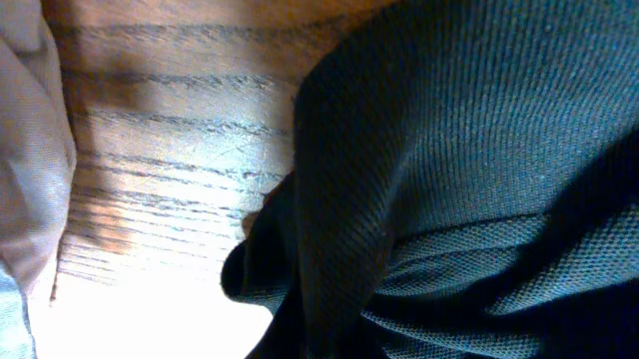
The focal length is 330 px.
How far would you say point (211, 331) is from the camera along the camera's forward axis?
0.119 metres

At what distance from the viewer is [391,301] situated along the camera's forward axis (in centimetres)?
8.7

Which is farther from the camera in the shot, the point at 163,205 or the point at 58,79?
the point at 163,205

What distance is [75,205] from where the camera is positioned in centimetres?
8.6

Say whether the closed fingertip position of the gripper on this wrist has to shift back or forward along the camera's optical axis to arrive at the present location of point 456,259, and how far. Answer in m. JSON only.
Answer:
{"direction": "back", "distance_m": 0.019}

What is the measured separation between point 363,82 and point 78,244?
0.096 metres

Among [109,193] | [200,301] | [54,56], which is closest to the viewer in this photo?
[54,56]

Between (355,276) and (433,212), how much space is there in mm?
23

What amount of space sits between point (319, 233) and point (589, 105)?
52 mm

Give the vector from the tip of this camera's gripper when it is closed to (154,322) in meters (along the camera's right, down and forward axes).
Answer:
(-0.060, 0.019, 0.023)

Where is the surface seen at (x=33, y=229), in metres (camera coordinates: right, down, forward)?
(-0.060, 0.010, 0.068)

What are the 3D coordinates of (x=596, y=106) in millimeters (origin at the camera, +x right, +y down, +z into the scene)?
(47, -13, 55)

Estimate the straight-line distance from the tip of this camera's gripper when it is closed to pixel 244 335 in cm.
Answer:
4.3

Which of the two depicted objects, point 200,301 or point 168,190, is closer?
point 168,190

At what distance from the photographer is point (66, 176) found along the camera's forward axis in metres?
0.070

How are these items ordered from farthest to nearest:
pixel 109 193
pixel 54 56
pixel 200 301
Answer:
1. pixel 200 301
2. pixel 109 193
3. pixel 54 56

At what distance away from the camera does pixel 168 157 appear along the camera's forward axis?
7.5cm

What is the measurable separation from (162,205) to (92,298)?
5.9 centimetres

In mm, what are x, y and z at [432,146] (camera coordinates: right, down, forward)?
(21, -6, 61)

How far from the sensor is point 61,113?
0.066m

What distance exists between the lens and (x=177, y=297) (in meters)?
0.108

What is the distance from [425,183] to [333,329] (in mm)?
35

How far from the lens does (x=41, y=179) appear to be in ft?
0.208

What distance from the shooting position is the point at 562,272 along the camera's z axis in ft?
0.234

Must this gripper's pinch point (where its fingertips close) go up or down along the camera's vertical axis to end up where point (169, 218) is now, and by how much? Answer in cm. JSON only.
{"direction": "up", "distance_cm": 2.3}

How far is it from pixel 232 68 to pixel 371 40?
27 mm

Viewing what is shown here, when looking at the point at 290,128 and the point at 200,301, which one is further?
the point at 200,301
